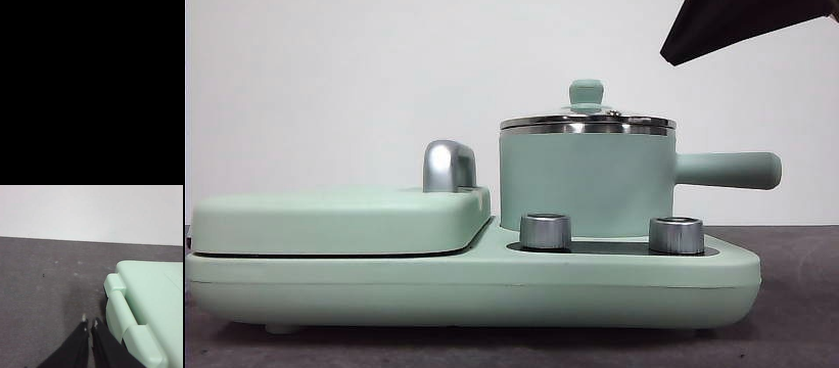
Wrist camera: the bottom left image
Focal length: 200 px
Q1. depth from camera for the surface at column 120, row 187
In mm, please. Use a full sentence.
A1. The surface at column 120, row 187 has a depth from the camera of 660 millimetres.

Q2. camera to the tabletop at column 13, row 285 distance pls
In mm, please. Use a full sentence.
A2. The distance from the camera to the tabletop at column 13, row 285 is 407 millimetres.

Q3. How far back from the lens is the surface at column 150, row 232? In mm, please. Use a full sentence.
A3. In this image, the depth of the surface at column 150, row 232 is roughly 753 millimetres.

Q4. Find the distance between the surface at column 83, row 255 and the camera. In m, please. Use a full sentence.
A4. The surface at column 83, row 255 has a depth from the camera of 0.593 metres.

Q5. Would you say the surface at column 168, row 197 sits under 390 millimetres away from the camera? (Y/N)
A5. N

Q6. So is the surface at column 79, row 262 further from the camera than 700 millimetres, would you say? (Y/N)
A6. N

